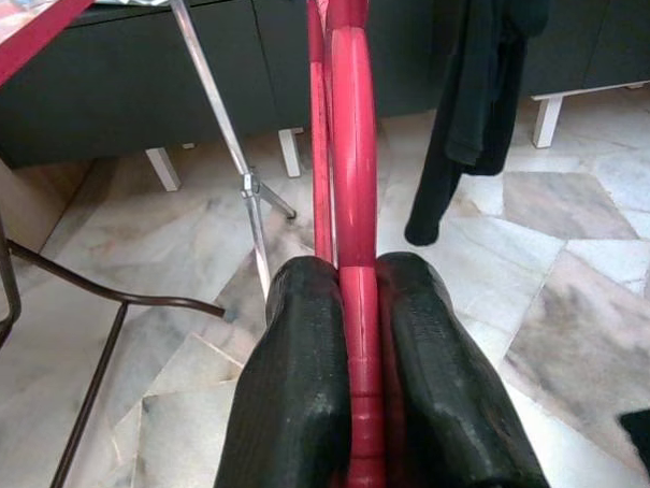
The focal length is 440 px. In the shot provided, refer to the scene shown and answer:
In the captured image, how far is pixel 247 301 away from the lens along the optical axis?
957 millimetres

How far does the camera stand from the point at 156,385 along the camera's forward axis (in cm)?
85.1

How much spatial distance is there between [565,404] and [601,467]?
9.8cm

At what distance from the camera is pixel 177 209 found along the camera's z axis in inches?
47.84

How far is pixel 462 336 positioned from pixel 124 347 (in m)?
0.987

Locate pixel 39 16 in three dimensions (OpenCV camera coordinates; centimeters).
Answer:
(-24.0, -19.1, 36.3)

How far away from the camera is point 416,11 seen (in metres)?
0.837

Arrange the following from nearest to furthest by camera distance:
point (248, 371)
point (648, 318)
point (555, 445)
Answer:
point (248, 371), point (555, 445), point (648, 318)

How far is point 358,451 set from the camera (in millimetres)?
69

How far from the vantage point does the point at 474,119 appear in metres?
0.586

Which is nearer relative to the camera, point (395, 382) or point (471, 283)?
point (395, 382)

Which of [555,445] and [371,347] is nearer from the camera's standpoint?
[371,347]

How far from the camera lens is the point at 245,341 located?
0.889 m

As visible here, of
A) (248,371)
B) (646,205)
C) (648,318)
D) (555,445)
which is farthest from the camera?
(646,205)

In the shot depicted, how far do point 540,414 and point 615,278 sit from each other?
35.0 cm

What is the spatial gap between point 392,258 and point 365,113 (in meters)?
0.031

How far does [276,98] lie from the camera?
982 mm

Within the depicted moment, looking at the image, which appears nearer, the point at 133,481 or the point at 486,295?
the point at 133,481

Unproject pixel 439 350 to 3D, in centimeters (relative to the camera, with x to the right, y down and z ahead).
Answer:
(1.7, 1.5, 6.2)

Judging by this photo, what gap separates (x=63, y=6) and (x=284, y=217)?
0.764 metres

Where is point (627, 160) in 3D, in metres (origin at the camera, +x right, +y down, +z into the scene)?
(0.771, -0.212, 1.097)

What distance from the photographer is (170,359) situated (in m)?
0.886

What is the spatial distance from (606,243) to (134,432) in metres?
1.031
